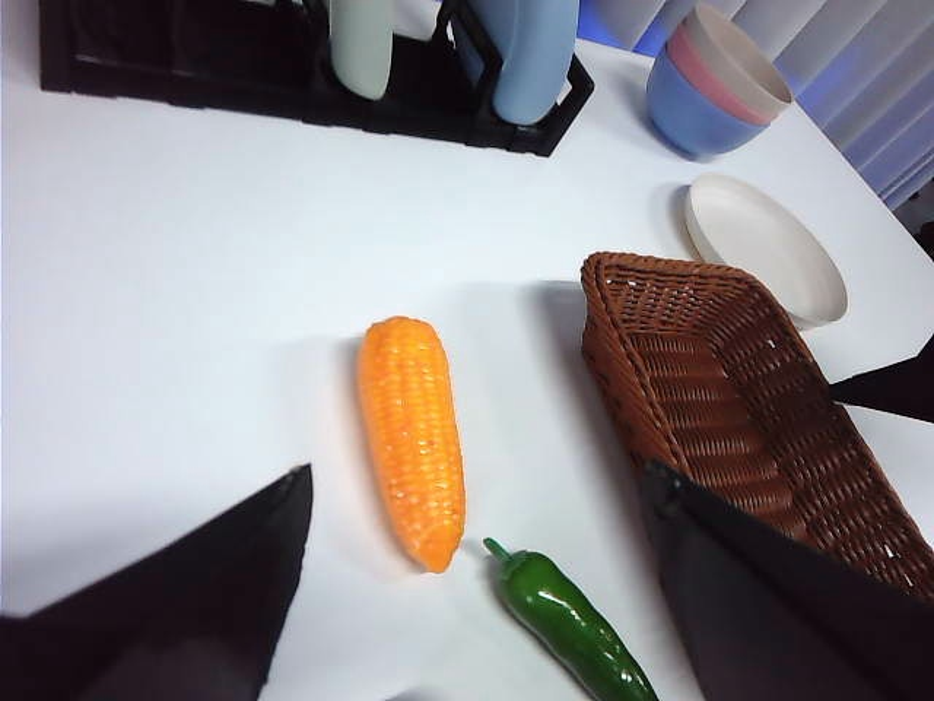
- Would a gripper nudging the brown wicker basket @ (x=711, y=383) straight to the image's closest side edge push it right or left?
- Right.
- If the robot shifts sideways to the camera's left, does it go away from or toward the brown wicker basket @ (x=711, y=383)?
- Away from.
